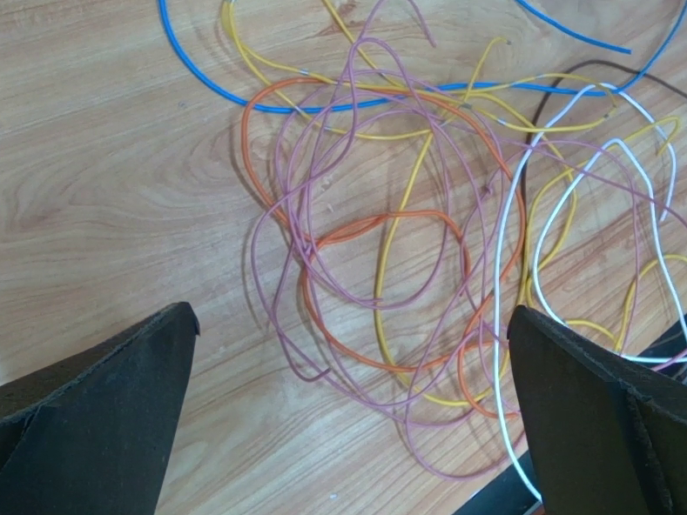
Please determine how far apart pixel [136, 440] and pixel [364, 513] are. In mm, please.
Answer: around 132 millimetres
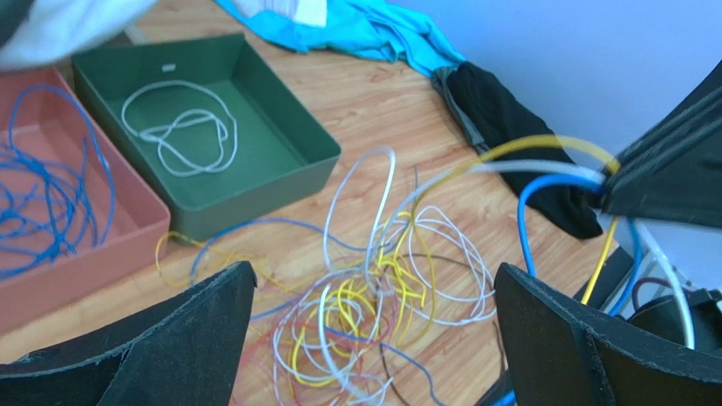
Please determine how far apart pixel [107, 85] and pixel [412, 398] are. In mm, please.
Answer: around 424 millimetres
